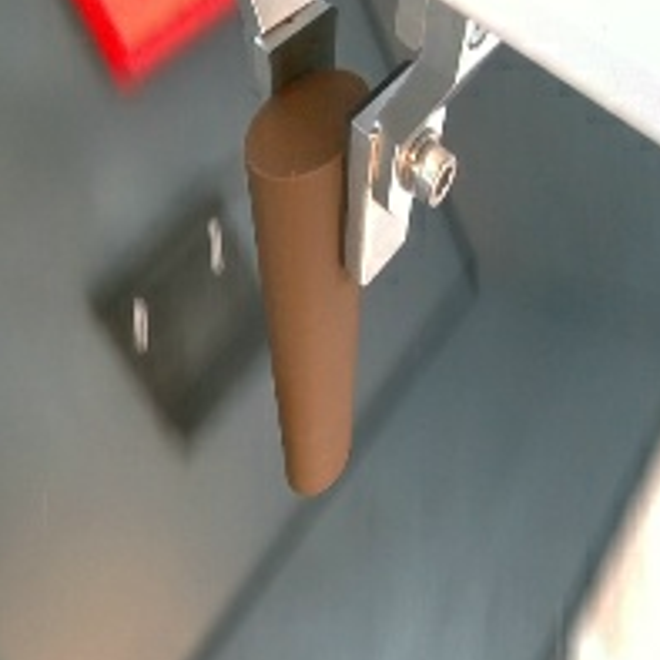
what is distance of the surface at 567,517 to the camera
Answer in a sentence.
It's 18.4 inches away.

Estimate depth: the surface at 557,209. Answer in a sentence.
Its depth is about 20.9 inches.

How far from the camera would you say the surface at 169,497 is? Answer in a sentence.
Its depth is about 16.3 inches.

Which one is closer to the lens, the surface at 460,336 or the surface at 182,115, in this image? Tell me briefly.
The surface at 182,115, by the look of it.

